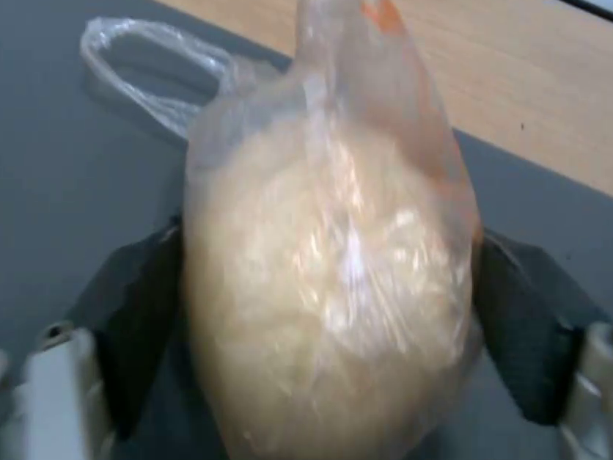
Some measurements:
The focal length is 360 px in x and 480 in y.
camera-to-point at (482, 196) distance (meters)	0.173
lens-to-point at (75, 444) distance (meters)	0.059
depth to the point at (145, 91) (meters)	0.156
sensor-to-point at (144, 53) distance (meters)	0.168
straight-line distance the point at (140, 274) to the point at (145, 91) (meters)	0.088
